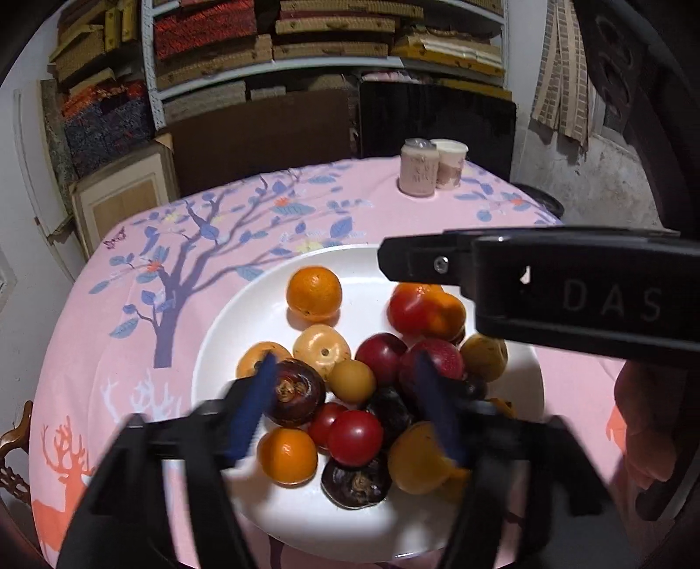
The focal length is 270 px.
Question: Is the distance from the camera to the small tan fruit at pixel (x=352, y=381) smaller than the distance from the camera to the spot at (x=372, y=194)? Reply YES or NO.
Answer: YES

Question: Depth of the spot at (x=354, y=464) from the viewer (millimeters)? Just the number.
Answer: 121

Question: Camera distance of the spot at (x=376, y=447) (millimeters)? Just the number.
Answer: 123

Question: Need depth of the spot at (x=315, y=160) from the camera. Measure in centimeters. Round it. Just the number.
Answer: 116

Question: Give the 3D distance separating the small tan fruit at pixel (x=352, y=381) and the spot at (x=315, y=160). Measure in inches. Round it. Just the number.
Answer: 48

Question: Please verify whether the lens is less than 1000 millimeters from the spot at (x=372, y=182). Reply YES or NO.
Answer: YES

